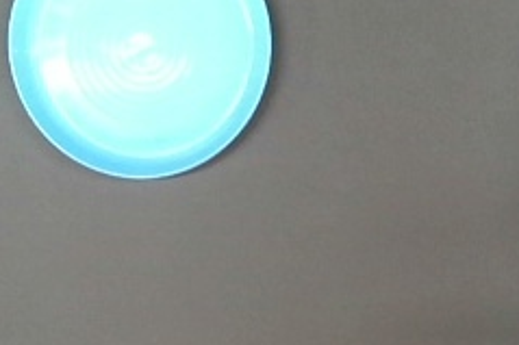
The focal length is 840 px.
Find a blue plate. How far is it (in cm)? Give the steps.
Pixel: (137, 18)
Opposite edges: (9, 42), (270, 42)
Apparent size = 270 − 9 = 261 px
Physical size ≈ 18.4 cm
Distance from the camera = focal length × physical size ÷ apparent size = 840 × 18.4 ÷ 261 = 59.2 cm
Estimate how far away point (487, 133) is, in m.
0.602
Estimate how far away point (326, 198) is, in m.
0.614
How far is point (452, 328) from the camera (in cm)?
62.4
